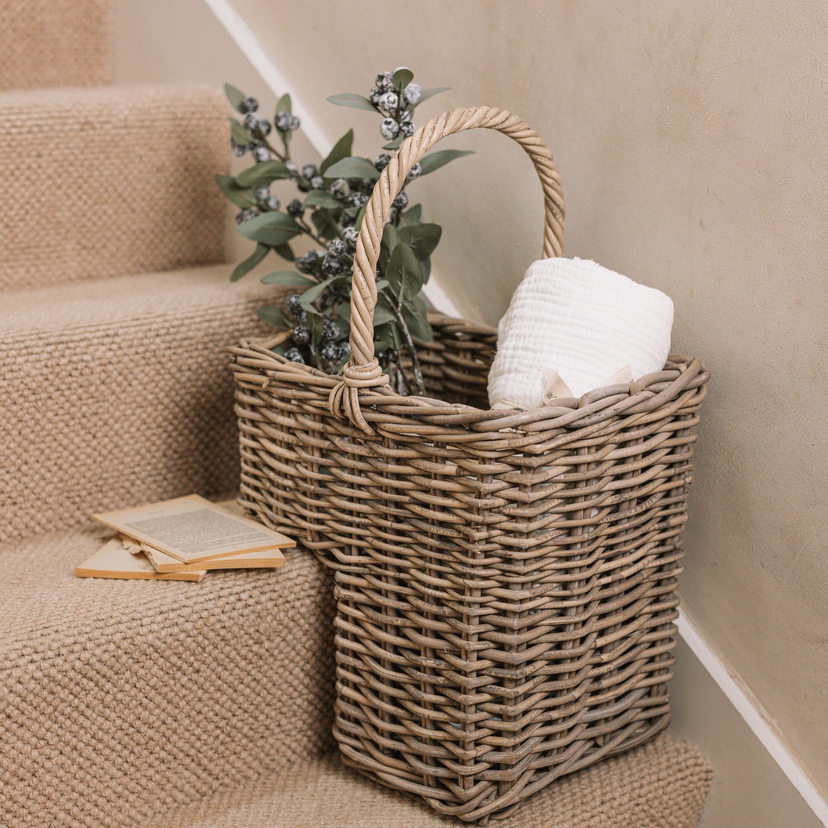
- how wide would u say the white muslin blanket near (x=576, y=333) is
(in centimetres)
- Around 15.0 centimetres.
- I'm curious how long the basket handle near (x=381, y=213) is. (in centimetres)
- Around 25.3 centimetres.
- From where this photo was taken, how far away is the white muslin blanket near (x=576, y=333), in centimetres?
- Around 97.7 centimetres.
- For the basket handle near (x=381, y=213) and the book page near (x=193, y=529), whose distance to the camera is larger?
- The book page.
